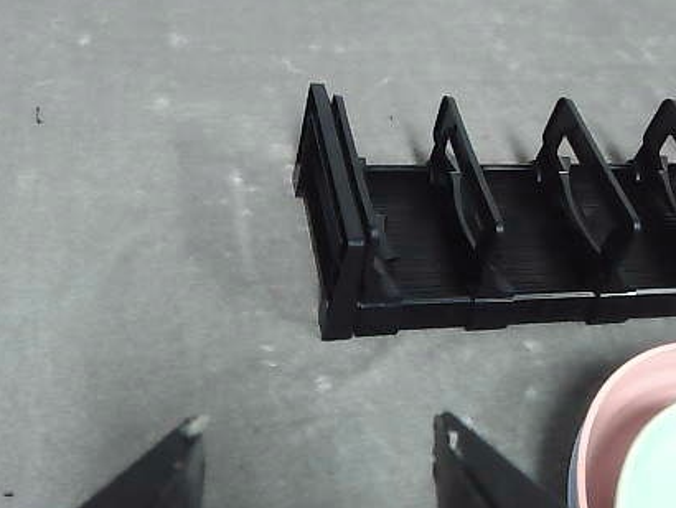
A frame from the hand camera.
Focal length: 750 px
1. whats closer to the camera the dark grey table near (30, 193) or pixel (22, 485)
pixel (22, 485)
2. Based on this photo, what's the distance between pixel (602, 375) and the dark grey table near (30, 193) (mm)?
340 millimeters
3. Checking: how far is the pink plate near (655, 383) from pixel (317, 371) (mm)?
176 millimeters
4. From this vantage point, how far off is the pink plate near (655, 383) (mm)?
394 millimeters
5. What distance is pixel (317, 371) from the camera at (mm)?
388 millimeters
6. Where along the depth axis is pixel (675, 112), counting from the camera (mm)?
464 millimeters
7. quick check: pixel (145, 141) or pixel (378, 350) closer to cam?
pixel (378, 350)
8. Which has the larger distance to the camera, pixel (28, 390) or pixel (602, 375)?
pixel (602, 375)
